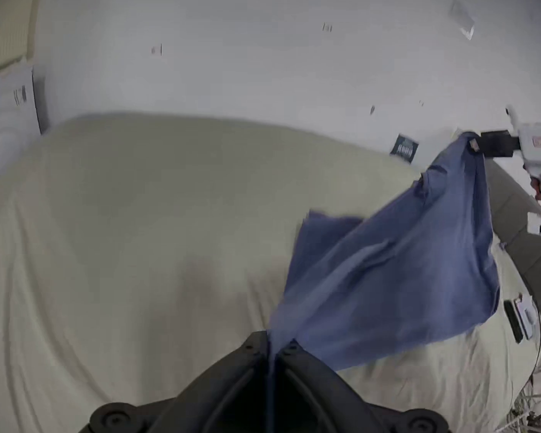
nearest to cam (the spot at column 171, row 395|the spot at column 217, row 135): spot at column 171, row 395
range to the spot at column 304, row 97 (cm): 84.8
the spot at column 428, row 101 z-depth (cm): 86.5
the spot at column 187, row 334 observed depth (cm): 21.0
straight-line distance the spot at column 162, row 298 to the spot at column 321, row 62 (cm): 96.6
est. distance the spot at column 304, row 97 to the spot at column 187, row 334 (cm): 93.9
